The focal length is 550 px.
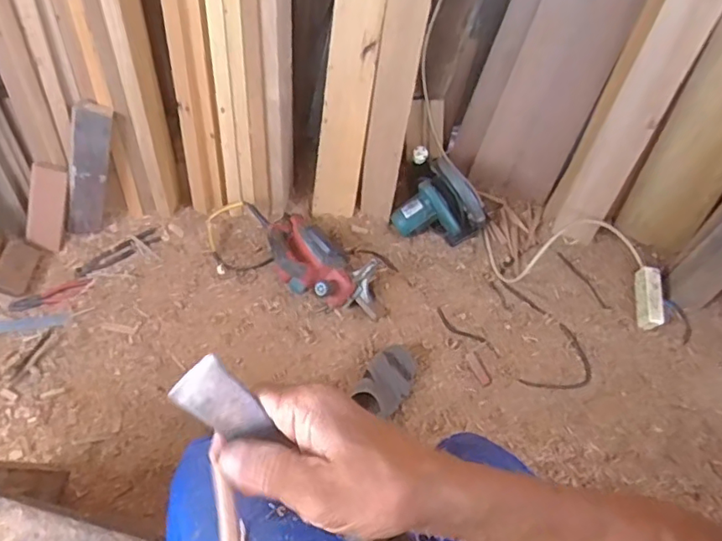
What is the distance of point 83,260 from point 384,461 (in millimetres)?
1306

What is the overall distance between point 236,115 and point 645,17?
0.866m

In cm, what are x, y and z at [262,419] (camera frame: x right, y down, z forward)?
(-5.8, 8.8, 32.2)

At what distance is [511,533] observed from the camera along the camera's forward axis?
0.317m

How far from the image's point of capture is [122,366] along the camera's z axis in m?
1.282

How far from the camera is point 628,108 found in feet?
3.697

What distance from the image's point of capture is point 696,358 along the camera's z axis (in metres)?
1.322

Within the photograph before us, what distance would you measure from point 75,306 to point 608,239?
4.368 feet

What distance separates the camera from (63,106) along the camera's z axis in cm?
120.8

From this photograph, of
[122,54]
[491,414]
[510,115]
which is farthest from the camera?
[510,115]

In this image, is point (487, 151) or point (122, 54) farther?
point (487, 151)

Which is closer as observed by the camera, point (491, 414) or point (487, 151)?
point (491, 414)

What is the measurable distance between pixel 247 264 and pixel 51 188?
1.618 ft

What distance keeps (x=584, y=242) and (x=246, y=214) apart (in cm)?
87.5

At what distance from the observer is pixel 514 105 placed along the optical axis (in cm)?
138.9

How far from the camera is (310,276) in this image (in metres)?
1.270

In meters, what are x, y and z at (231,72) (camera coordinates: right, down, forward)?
(-0.275, -0.423, 1.169)

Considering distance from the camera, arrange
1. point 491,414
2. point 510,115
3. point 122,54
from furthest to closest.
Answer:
point 510,115 → point 491,414 → point 122,54

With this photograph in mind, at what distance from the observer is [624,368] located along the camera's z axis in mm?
1303

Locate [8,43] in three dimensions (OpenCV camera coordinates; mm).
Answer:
(-710, -457, 1107)

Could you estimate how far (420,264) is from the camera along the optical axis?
55.73 inches

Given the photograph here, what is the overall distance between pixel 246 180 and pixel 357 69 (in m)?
0.389

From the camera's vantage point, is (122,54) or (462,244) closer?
(122,54)
